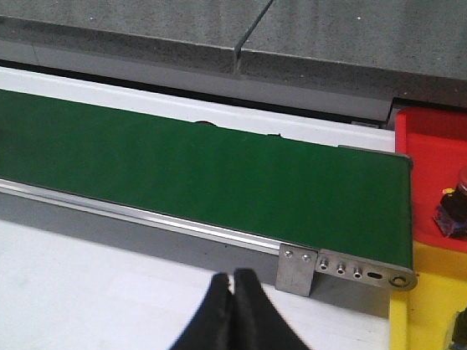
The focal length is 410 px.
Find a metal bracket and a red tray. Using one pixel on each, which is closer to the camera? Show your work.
Metal bracket: at (300, 263), depth: about 36.4 cm
Red tray: at (443, 141), depth: about 57.0 cm
Depths: 36.4 < 57.0
Closer: metal bracket
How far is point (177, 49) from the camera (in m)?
0.609
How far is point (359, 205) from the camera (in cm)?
39.0
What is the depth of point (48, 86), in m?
0.687
